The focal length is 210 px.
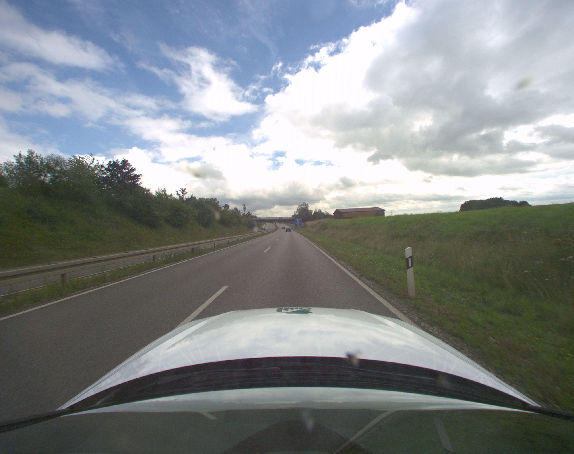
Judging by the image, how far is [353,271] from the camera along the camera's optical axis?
24.7 ft

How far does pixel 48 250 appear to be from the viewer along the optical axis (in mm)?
17878

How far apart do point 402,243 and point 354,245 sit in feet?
16.8

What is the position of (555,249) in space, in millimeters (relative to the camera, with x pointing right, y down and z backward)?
(6576, 572, -5337)

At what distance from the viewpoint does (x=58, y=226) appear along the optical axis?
67.6ft

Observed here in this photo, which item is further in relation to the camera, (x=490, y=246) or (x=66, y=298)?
(x=490, y=246)

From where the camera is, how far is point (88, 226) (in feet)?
79.5

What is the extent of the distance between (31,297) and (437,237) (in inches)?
579

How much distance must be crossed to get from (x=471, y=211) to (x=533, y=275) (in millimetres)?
7955

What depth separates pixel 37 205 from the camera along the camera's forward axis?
20.7 meters

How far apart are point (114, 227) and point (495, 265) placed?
116ft

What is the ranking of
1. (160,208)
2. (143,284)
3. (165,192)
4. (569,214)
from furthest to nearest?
1. (165,192)
2. (160,208)
3. (569,214)
4. (143,284)

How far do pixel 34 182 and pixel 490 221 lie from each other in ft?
129

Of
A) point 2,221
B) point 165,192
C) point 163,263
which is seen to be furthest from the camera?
point 165,192

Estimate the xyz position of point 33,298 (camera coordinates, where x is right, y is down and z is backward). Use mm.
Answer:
(-6193, 1732, -5155)

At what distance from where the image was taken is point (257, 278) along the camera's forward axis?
6.52m

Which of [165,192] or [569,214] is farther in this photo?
[165,192]

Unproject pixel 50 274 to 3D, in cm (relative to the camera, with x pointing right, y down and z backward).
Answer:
(-618, 123, -551)

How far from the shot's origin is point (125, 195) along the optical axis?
3347 centimetres

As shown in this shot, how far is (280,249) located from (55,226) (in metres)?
22.2

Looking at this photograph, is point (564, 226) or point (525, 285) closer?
point (525, 285)

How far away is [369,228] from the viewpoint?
21.0 m

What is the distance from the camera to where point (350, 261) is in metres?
9.08
